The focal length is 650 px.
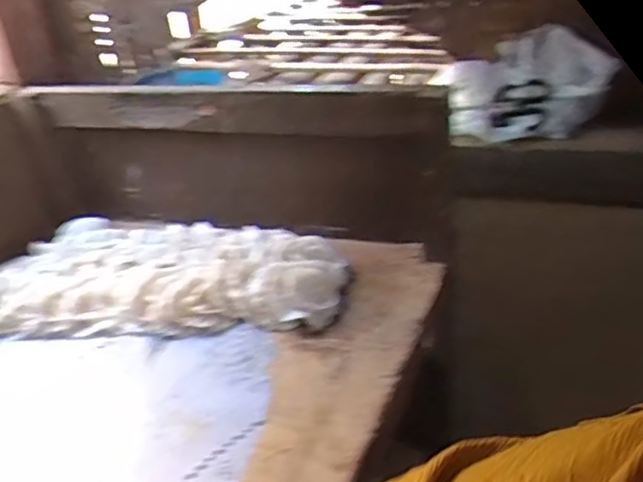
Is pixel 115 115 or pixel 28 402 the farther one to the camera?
pixel 115 115

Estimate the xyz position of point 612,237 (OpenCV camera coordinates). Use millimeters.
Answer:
(317, -4, 713)

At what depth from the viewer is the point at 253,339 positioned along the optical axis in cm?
61.0

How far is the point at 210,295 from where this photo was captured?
2.094 feet

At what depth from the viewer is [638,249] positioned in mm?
708

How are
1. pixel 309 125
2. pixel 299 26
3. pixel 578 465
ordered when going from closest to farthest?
1. pixel 578 465
2. pixel 309 125
3. pixel 299 26

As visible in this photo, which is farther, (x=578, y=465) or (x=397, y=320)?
(x=397, y=320)

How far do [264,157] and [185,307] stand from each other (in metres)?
0.219

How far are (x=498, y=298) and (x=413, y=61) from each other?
368 millimetres

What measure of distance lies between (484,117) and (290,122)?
8.74 inches

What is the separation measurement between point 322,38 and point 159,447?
841mm

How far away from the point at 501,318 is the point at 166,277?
1.372 feet

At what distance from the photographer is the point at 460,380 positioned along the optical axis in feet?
2.826

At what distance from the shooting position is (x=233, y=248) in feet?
2.298

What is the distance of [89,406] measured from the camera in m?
0.553

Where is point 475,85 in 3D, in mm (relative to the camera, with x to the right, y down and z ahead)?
(180, -182, 763)

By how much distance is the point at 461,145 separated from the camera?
72.9cm

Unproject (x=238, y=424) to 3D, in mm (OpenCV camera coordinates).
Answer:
(-66, 145, 516)

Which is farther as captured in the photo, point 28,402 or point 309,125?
point 309,125

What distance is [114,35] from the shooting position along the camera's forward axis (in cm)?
103.0

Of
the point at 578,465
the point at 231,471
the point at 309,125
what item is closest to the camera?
the point at 578,465

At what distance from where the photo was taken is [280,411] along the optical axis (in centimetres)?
52.4

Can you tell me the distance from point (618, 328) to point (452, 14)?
41.7 centimetres
